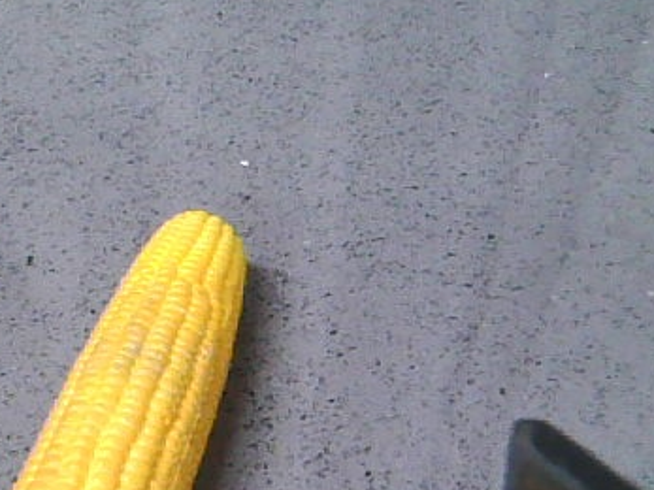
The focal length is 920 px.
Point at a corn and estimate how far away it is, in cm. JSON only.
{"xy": [129, 413], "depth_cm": 26.7}
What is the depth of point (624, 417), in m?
0.324
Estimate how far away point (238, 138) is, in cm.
43.5
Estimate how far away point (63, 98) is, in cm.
46.0
